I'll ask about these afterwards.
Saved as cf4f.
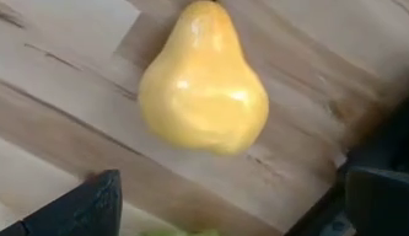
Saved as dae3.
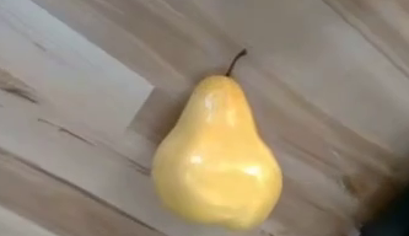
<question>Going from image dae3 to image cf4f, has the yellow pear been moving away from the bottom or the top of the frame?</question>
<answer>the bottom</answer>
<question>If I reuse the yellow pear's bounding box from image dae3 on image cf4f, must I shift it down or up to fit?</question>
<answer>up</answer>
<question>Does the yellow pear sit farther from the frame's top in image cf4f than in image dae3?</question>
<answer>no</answer>
